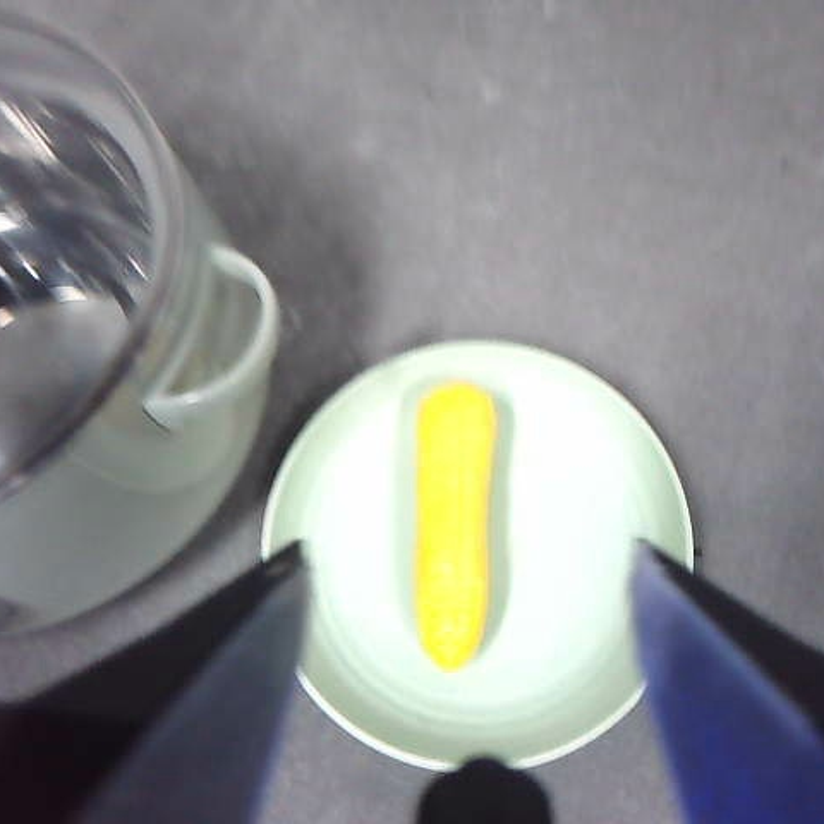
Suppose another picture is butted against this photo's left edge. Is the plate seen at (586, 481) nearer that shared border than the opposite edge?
no

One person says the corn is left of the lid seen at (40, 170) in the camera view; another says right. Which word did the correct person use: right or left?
right

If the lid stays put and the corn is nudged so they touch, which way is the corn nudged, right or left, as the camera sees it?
left

